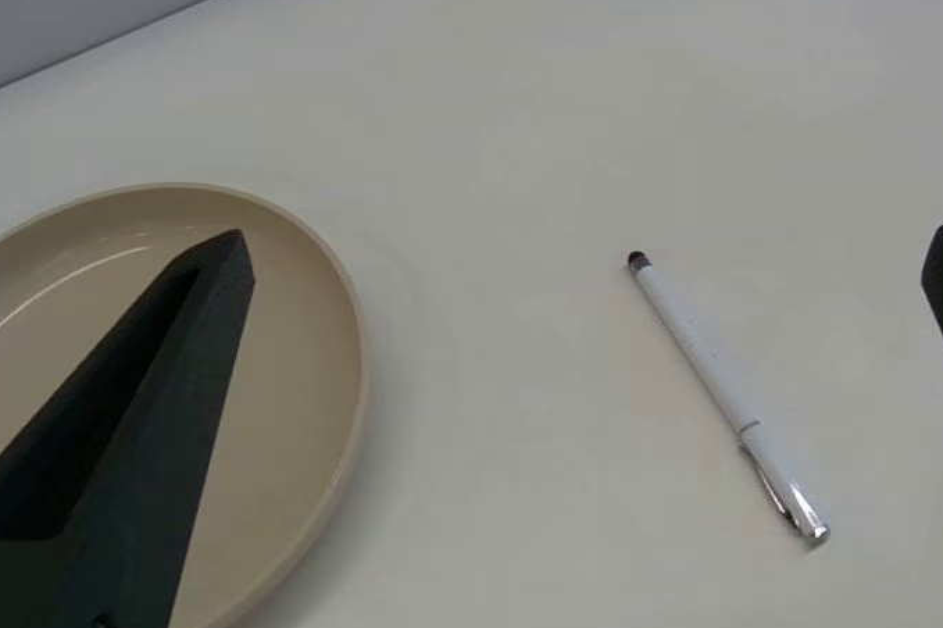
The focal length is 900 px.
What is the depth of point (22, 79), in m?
0.503
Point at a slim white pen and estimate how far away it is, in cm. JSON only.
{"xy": [788, 495], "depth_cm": 33.1}
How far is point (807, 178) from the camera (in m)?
0.413
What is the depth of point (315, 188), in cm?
43.8
